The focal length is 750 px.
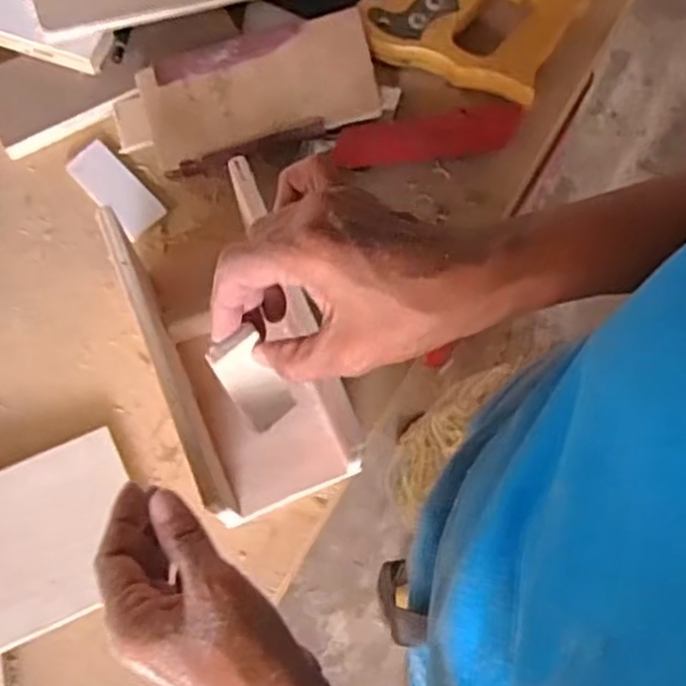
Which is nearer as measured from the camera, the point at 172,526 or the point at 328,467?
the point at 172,526

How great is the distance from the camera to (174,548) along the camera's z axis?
0.303m

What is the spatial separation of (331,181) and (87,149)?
0.240 m

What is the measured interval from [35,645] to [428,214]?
1.184 feet

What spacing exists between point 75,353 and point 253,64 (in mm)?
218

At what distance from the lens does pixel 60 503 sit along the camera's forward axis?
0.433 metres

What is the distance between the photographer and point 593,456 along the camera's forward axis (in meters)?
0.246

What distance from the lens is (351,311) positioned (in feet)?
0.985

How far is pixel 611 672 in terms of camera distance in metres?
0.208

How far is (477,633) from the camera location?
0.965ft

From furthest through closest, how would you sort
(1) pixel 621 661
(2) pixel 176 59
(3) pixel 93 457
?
(2) pixel 176 59 → (3) pixel 93 457 → (1) pixel 621 661

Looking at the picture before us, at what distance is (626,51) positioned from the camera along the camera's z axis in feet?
4.788

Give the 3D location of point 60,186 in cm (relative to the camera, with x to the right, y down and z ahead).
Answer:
(-19.0, -10.3, 51.3)

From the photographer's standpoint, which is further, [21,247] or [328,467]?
[21,247]

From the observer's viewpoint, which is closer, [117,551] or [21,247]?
[117,551]

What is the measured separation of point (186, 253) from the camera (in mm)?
498

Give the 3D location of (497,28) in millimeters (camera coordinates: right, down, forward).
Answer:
(109, -221, 567)

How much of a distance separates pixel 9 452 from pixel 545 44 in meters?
0.446

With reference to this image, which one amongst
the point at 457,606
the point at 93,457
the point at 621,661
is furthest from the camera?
the point at 93,457

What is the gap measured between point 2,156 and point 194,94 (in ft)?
0.450

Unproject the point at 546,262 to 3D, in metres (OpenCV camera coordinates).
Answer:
(0.082, -0.031, 0.310)

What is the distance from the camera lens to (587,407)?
25.4 centimetres

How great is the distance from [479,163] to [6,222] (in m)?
0.316
